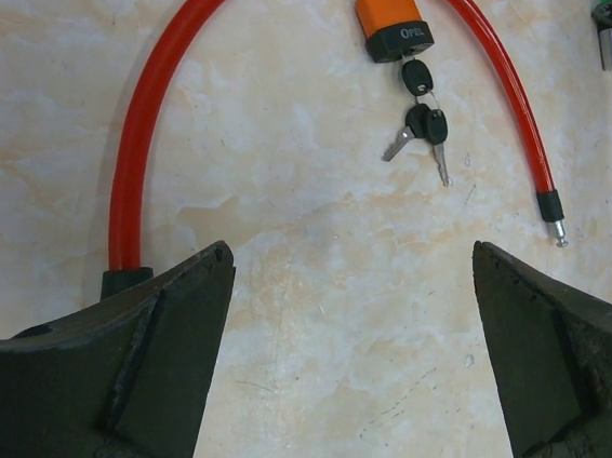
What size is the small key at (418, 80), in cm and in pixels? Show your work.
Actual span ≈ 2.4 cm
Edges: (408, 60), (425, 93)
Span in the image = √((425 - 408)² + (93 - 60)²) = 37 px
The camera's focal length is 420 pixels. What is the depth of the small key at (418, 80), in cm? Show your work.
Depth = focal length × actual span / span in the image = 420 × 2.4 / 37 = 27.2 cm
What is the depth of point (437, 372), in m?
0.285
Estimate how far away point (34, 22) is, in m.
0.182
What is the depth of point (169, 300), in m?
0.098
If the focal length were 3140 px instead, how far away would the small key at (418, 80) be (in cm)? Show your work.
Depth = focal length × actual span / span in the image = 3140 × 2.4 / 37 = 203.7 cm
